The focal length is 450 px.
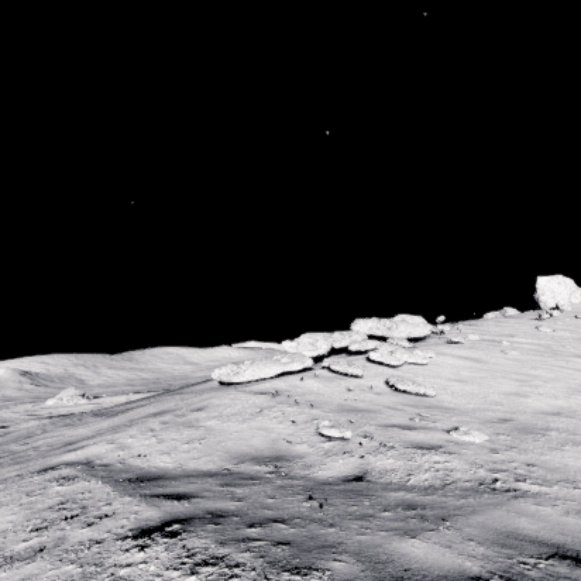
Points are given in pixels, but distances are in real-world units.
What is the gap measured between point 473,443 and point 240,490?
368 cm

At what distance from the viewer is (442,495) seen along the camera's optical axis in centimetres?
520

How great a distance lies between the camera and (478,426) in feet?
26.6

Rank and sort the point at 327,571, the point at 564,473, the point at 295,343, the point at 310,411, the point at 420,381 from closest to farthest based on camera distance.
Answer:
1. the point at 327,571
2. the point at 564,473
3. the point at 310,411
4. the point at 420,381
5. the point at 295,343

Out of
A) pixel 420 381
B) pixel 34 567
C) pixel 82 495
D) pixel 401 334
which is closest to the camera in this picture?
pixel 34 567

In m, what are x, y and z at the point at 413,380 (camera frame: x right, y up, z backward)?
(2.93, -2.18, -11.28)

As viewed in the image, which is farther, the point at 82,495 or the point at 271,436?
the point at 271,436

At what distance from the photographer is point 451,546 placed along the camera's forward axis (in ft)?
12.1

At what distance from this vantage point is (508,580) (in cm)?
325

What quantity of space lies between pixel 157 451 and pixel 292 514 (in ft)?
12.5

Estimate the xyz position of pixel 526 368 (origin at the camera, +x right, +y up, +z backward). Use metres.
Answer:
(6.37, -2.14, -12.89)

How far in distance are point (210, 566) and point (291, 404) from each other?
588cm

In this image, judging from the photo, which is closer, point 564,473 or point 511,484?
point 511,484

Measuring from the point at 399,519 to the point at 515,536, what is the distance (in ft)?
3.02

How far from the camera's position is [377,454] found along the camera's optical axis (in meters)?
6.55

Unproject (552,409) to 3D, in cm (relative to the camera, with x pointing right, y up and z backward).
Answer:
(525, -242, -968)

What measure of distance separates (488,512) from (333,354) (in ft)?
35.3

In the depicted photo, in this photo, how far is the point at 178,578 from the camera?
3177 mm

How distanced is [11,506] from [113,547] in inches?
106

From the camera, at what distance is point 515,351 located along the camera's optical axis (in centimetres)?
1502

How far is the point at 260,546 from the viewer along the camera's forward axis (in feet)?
11.6

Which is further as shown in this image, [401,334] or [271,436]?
[401,334]

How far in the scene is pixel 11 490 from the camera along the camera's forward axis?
6.37m
